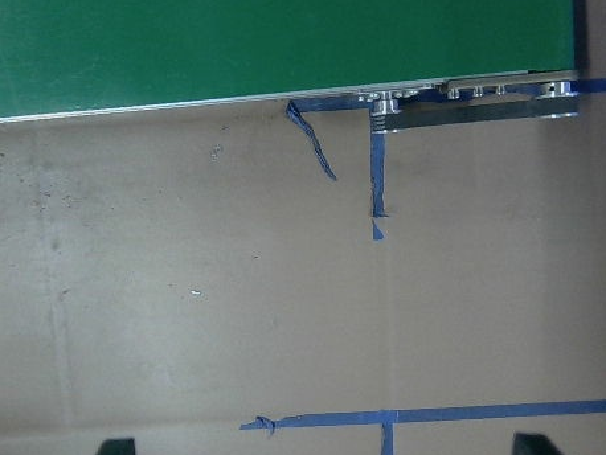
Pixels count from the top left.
Depth estimate for pixel (154, 285), please. -> 0.462 m
Tell me the distance from the viewpoint to pixel (98, 331). -> 0.465 m
From the camera, how far is pixel (253, 77)? -> 0.374 m
0.2 m — is pixel (271, 39) closer than that to the camera? -> No
Quick one: depth of pixel (215, 319)? -> 0.466 m
Estimate depth: pixel (385, 241). -> 0.461 m
Pixel (156, 279) is how far from the camera? -> 0.461 m
